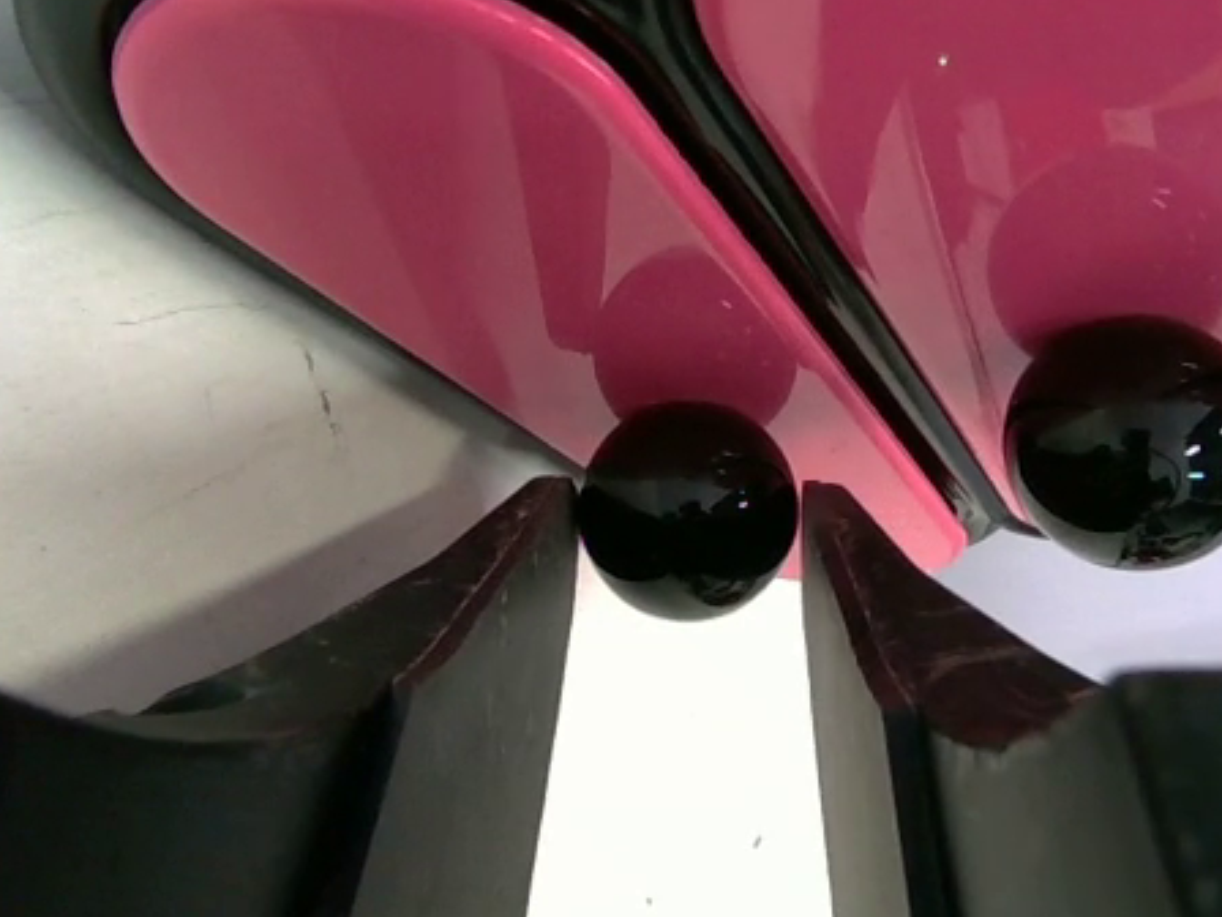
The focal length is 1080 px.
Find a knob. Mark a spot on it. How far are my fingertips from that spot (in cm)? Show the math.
Where the fingertips would meet: at (685, 502), depth ≈ 14.9 cm
Knob: at (1136, 424), depth ≈ 11.6 cm
Forward = object depth − fingertip depth = 11.6 − 14.9 = -3.3 cm
Right of the fingertips ≈ 5.0 cm
Down from the fingertips ≈ -1.2 cm
Distance = √(forward² + right² + down²) = √((-3.3)² + 5.0² + (-1.2)²) = 6.1 cm
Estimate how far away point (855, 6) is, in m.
0.081
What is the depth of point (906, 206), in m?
0.103
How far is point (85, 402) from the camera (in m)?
0.104
